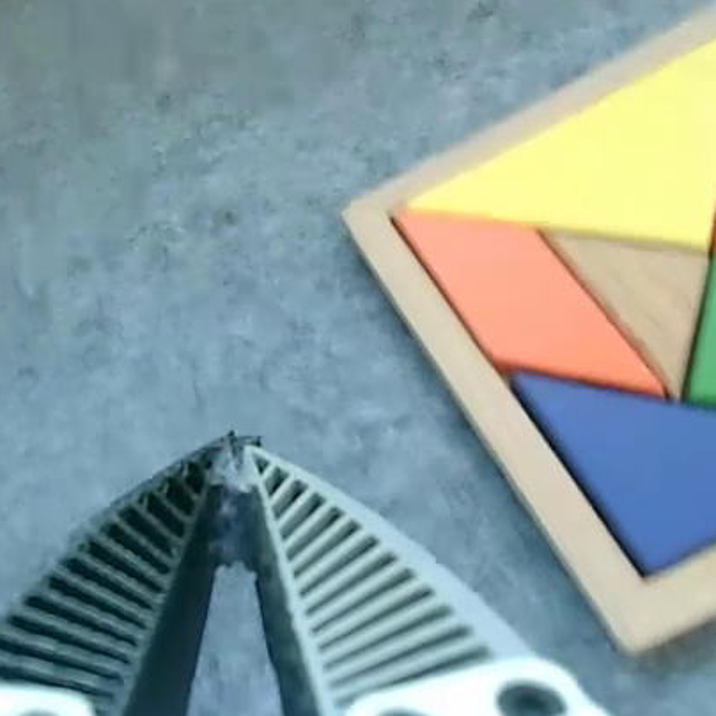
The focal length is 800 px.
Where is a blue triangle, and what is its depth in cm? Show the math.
Location: (677, 477)
Edge pixels: (644, 573), (678, 403)
Size in the image = sqrt((678 - 644)^2 + (573 - 403)^2) = 173 px
True size ≈ 3.4 cm
Distance from the camera = focal length * true size / size in the image = 800 * 3.4 / 173 = 15.7 cm
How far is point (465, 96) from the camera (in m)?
0.218
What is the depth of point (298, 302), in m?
0.202
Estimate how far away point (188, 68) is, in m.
0.256
